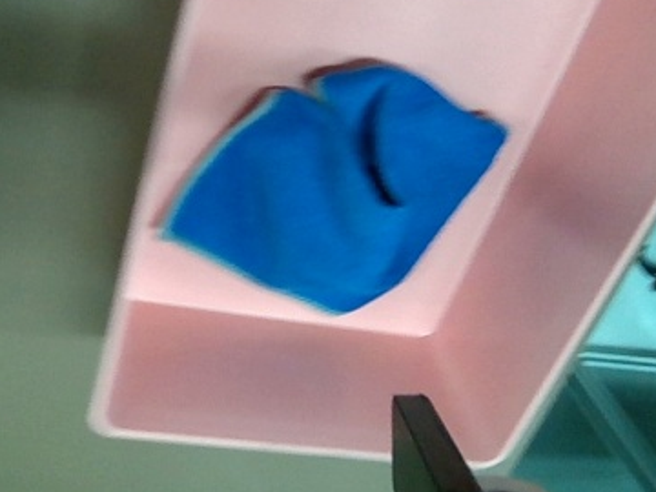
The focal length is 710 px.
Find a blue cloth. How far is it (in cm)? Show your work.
Location: (325, 194)
Endpoints: (247, 116), (423, 250)
Size in pixels = √((423 - 247)² + (250 - 116)²) = 221 px
Physical size ≈ 12.8 cm
Depth = focal length × physical size / size in pixels = 710 × 12.8 / 221 = 41.1 cm
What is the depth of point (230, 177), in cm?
40.8
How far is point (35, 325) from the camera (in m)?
0.453
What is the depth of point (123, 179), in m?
0.409
